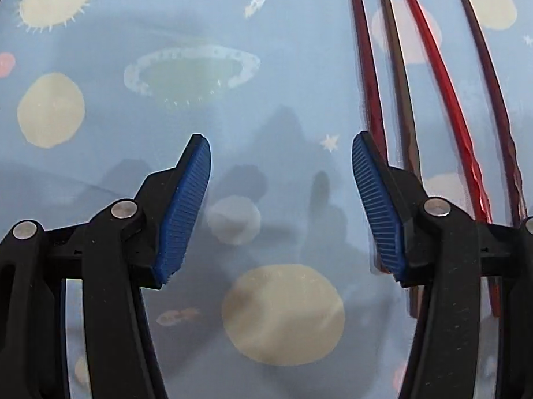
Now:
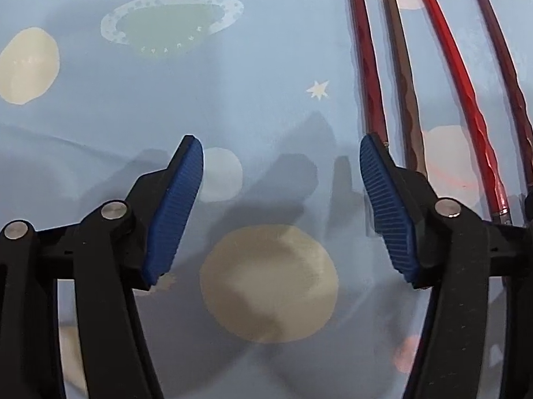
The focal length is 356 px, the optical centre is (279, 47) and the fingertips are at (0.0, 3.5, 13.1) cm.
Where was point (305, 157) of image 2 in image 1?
[315, 205]
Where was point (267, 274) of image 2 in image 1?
[280, 307]
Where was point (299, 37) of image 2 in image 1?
[312, 92]
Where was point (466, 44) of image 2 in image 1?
[466, 95]
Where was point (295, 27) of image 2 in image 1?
[308, 83]
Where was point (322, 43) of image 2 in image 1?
[333, 98]
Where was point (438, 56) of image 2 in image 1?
[439, 109]
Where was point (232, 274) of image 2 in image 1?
[248, 307]
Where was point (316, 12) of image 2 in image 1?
[328, 68]
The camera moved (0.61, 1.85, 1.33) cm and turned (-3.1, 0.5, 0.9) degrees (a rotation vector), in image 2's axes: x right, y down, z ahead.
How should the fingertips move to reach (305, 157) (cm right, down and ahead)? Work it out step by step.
Same point in image 1: (315, 205)
Lens distortion: too large to triangulate
Estimated depth ≈ 14.4 cm
Right of the camera ≈ 1.1 cm
Down from the camera ≈ 4.6 cm
From the fingertips = (right, down, depth) - fingertips = (1.1, 4.6, 14.4) - (0.0, 3.5, 13.1) = (1.1, 1.1, 1.3) cm
Would the fingertips close on that exact spot? maybe
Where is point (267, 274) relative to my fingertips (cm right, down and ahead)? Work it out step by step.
Same point in image 1: (280, 307)
Lens distortion: too large to triangulate
Estimated depth ≈ 11.8 cm
Right of the camera ≈ -0.5 cm
Down from the camera ≈ 8.9 cm
From the fingertips = (right, down, depth) - fingertips = (-0.5, 8.9, 11.8) - (0.0, 3.5, 13.1) = (-0.5, 5.4, -1.3) cm
Would the fingertips close on that exact spot? no
